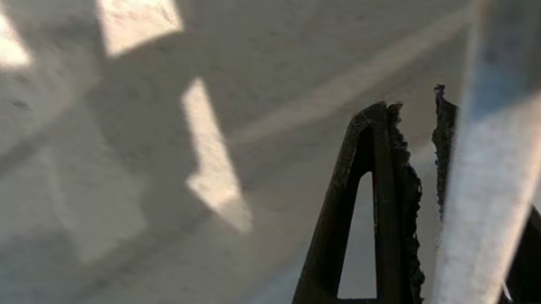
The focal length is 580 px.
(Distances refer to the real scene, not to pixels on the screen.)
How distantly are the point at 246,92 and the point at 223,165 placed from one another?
33 millimetres

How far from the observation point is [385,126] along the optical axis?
0.12m

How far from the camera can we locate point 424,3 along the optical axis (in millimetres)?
278

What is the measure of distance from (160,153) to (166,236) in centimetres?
4.2

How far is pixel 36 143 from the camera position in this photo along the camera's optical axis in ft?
0.66

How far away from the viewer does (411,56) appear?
0.961 ft

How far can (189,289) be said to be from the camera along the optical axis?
236 millimetres

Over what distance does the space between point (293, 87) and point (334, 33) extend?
2.9cm

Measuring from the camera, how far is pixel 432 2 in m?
0.28

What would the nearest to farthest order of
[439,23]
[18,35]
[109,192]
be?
[18,35] → [109,192] → [439,23]

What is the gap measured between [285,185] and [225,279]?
0.05m

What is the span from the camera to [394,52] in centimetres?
28.3

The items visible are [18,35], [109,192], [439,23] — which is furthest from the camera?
[439,23]

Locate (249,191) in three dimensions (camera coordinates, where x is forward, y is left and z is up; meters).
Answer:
(0.268, 0.008, -0.018)

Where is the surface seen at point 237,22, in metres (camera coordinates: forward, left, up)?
(0.223, 0.012, 0.048)

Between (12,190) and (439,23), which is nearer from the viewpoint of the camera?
(12,190)

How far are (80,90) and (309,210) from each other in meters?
0.10

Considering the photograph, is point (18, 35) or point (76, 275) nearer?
point (18, 35)

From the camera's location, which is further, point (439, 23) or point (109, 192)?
point (439, 23)

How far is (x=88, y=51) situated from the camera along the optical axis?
0.644 ft

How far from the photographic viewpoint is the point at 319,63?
0.848ft

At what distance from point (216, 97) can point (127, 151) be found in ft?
0.13

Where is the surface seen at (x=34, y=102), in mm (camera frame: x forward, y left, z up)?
(195, 72, 15)
